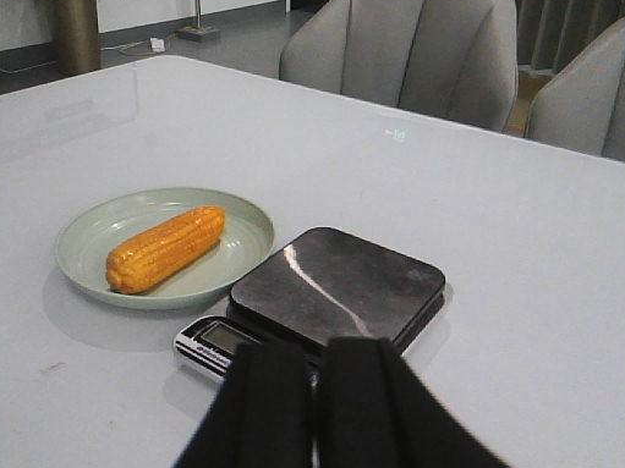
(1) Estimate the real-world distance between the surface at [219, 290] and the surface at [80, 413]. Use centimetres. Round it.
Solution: 14 cm
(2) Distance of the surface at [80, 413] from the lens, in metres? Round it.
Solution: 0.41 m
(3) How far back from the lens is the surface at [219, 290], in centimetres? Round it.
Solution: 49 cm
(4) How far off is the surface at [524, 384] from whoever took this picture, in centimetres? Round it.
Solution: 45 cm
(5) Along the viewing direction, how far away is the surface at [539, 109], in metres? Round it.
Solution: 1.04 m
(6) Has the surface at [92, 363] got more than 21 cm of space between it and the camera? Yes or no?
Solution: Yes
